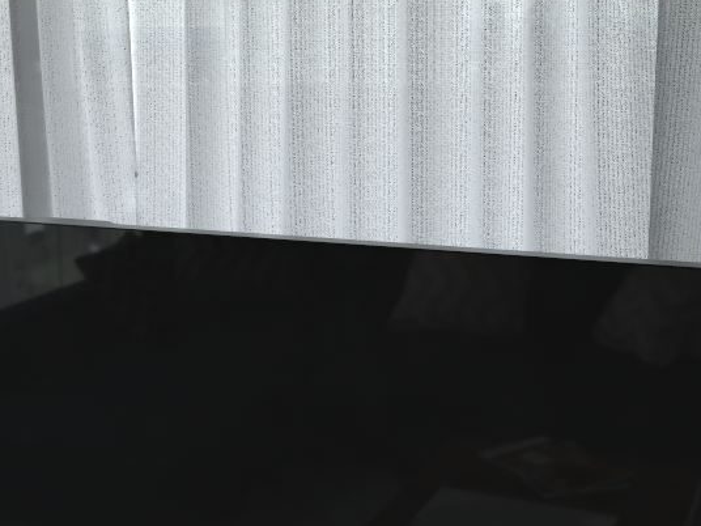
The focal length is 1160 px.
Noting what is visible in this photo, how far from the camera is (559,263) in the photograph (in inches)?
32.6

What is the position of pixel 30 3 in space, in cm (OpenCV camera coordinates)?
(-73, -60, 258)

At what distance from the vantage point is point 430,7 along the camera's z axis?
2195 millimetres

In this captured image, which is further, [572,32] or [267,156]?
[267,156]

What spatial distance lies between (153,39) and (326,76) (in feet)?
1.32

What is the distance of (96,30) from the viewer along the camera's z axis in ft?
8.24

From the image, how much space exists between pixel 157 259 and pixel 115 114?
166cm

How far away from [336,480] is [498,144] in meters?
1.38

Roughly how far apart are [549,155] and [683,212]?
9.9 inches

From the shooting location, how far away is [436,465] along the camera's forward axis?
0.89 meters

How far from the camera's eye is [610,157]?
2145mm

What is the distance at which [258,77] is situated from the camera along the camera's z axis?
239 cm

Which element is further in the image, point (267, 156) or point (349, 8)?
point (267, 156)

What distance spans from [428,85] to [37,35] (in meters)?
0.97

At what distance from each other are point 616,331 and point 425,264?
0.47 ft

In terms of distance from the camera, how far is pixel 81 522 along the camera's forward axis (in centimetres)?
104

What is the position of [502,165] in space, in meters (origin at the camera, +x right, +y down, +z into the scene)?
(0.29, -0.19, 2.23)

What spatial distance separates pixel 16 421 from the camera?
105 cm

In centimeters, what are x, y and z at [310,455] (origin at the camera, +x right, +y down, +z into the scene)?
(-3, 16, 93)

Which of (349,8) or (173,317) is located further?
(349,8)

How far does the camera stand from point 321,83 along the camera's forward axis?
2340 millimetres

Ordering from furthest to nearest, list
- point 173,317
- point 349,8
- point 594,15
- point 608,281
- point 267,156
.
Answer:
point 267,156, point 349,8, point 594,15, point 173,317, point 608,281

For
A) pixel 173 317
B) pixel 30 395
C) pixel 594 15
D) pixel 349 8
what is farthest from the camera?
pixel 349 8
